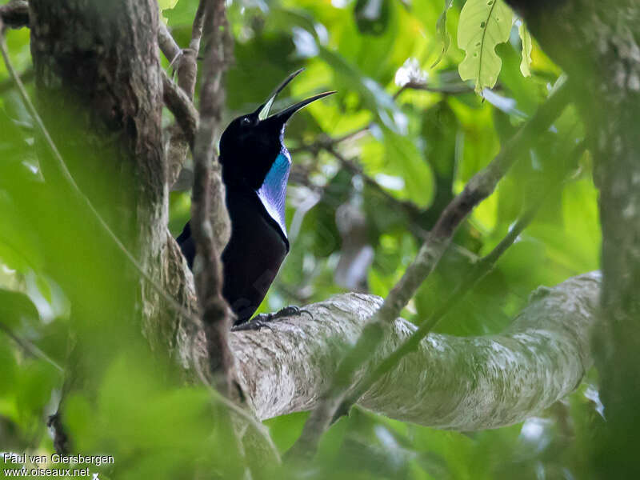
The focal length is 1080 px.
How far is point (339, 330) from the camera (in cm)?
89.6
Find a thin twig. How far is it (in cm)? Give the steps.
Pixel: (424, 266)
Opposite edges: (290, 452), (562, 84)
Apparent span = √((562 - 290)² + (452 - 84)²) = 458 px
Physical span ≈ 28.0 cm
Depth = focal length × physical span / apparent span = 1080 × 28.0 / 458 = 66.0 cm
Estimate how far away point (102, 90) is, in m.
0.70
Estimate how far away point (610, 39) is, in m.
0.62
